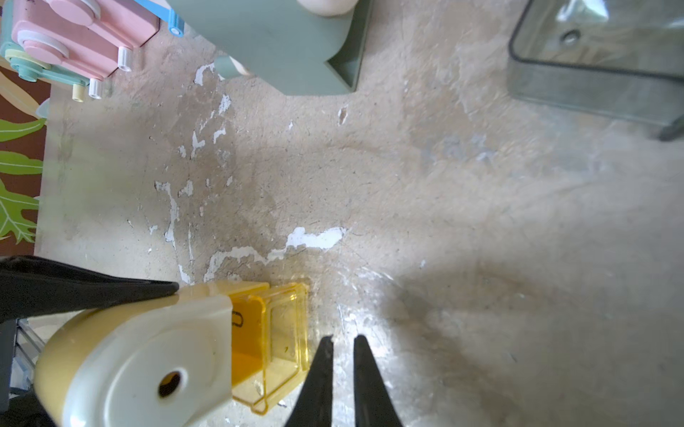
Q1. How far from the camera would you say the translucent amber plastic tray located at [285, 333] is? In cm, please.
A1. 13.7 centimeters

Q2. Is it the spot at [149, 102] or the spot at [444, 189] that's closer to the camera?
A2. The spot at [444, 189]

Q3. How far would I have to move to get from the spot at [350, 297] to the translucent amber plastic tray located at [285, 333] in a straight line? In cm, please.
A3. 4.5 centimeters

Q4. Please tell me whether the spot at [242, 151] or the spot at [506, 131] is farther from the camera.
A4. The spot at [242, 151]

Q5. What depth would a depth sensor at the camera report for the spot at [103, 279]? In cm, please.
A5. 11.3 centimeters

